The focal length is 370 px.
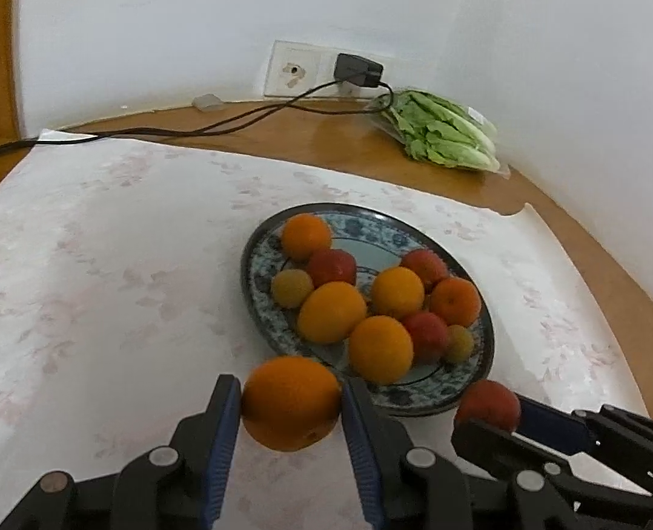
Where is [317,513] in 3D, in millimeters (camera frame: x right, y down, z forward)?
(-1, 111, 140)

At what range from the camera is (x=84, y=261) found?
0.20 meters

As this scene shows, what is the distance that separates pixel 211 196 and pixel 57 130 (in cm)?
22.9

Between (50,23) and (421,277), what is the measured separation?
41.9cm

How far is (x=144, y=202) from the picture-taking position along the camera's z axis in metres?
0.26

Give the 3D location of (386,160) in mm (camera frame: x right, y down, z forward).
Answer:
(78, -134, 459)

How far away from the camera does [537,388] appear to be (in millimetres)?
239

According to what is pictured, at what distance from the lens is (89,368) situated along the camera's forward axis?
153 millimetres

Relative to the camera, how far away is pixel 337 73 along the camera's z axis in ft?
1.77

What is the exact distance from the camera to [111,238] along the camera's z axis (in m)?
0.22

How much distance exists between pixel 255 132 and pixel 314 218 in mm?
225

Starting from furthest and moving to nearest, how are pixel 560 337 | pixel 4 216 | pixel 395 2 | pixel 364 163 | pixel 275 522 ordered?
pixel 395 2
pixel 364 163
pixel 560 337
pixel 4 216
pixel 275 522

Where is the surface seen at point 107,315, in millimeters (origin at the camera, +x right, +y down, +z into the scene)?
(-121, 27, 179)

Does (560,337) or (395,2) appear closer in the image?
(560,337)

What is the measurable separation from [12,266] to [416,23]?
2.374 ft

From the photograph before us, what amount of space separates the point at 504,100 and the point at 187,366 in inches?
28.89

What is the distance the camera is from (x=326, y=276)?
21.7cm

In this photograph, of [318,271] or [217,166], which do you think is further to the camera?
[217,166]

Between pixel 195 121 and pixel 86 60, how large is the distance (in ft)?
0.51

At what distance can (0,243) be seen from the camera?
0.18 metres

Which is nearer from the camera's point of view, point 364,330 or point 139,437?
point 139,437

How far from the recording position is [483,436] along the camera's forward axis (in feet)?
0.43

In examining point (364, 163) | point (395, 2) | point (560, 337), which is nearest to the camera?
point (560, 337)
